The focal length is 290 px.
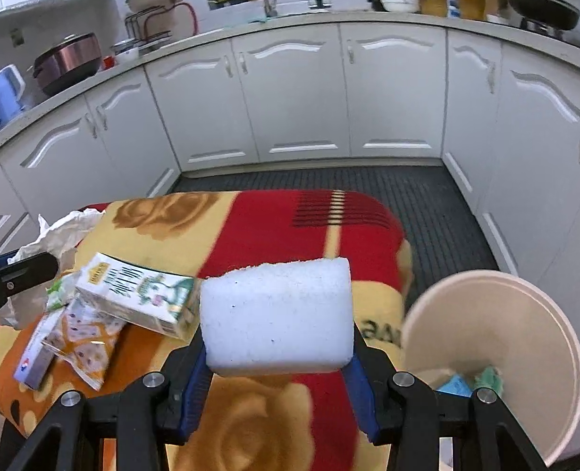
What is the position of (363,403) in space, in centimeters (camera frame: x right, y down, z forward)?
(2.2, 4.9, 7.3)

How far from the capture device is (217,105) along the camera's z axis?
1.25 metres

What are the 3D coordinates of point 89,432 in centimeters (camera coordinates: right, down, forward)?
(-5.4, 5.3, 5.1)

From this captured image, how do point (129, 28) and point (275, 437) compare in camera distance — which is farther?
point (129, 28)

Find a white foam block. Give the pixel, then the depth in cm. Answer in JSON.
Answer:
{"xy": [277, 317], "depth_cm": 9.5}

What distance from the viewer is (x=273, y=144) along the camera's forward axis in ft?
4.53

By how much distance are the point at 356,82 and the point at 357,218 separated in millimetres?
1042

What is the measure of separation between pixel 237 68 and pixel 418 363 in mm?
1260

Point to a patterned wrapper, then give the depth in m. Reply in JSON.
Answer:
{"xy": [88, 342], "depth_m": 0.202}

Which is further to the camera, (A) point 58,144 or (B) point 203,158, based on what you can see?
(B) point 203,158

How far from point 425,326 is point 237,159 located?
4.279 ft

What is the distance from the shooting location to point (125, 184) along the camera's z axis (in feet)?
3.49

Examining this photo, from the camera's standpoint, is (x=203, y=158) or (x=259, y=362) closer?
(x=259, y=362)

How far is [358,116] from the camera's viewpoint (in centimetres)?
122.2

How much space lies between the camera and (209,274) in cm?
28.7

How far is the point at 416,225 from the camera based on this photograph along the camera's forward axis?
1.04 metres

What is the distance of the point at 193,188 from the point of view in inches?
57.19

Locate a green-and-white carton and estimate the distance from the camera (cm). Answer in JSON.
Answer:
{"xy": [138, 295], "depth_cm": 22.0}

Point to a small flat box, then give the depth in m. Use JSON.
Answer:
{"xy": [35, 361], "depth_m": 0.193}

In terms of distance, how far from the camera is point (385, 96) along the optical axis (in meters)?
1.14

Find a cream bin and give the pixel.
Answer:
[553,340]

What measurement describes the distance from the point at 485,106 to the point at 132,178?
1.40 meters
